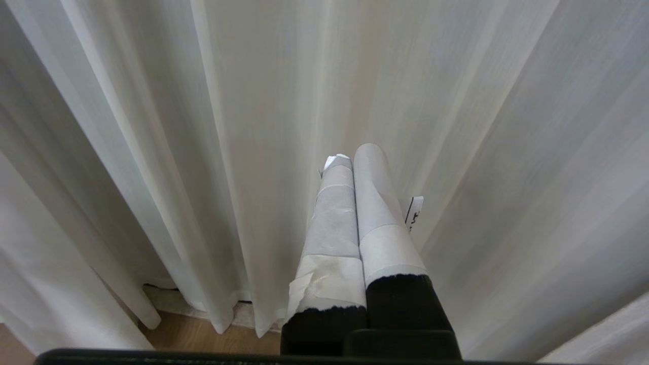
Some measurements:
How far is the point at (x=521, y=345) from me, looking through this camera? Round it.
67 centimetres
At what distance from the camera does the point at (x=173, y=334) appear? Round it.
99 centimetres
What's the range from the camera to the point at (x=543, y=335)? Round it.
62 centimetres
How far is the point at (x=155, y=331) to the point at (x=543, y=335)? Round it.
100 centimetres
